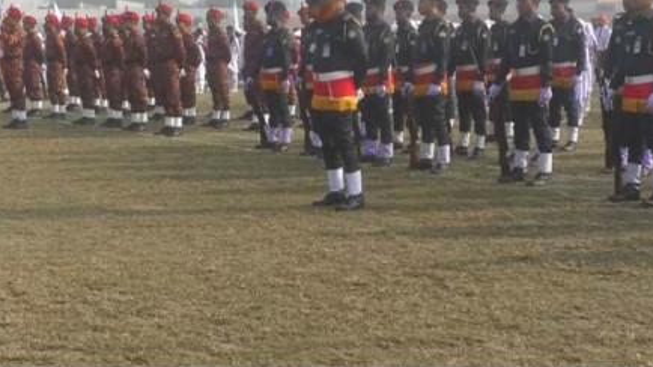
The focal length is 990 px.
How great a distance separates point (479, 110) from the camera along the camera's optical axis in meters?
13.4

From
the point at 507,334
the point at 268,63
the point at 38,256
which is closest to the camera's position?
the point at 507,334

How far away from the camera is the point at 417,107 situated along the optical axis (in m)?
12.5

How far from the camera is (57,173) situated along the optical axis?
12.7 metres

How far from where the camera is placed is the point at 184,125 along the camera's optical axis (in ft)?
63.5

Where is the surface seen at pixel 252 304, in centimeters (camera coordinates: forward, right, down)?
(631, -48, 78)

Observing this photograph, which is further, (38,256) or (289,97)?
(289,97)

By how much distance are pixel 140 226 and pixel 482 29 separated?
5677 millimetres

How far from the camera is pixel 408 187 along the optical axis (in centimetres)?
1133

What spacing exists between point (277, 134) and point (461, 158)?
2.83 metres

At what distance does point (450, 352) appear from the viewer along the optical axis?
5356mm

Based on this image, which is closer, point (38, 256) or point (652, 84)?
point (38, 256)

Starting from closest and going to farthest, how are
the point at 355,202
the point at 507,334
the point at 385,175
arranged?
the point at 507,334 → the point at 355,202 → the point at 385,175

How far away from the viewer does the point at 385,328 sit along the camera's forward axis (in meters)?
5.79

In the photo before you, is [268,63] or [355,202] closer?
[355,202]

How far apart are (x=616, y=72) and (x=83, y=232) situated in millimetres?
5537

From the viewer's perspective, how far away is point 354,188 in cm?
984

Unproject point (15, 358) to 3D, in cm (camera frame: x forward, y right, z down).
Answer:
(517, -166, 94)

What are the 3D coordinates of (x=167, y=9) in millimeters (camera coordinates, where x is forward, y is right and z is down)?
(17326, -2805, -3077)

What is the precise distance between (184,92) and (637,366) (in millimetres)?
15114

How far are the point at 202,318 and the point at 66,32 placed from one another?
1776cm

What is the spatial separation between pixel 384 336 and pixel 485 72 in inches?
314

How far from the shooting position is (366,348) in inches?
213
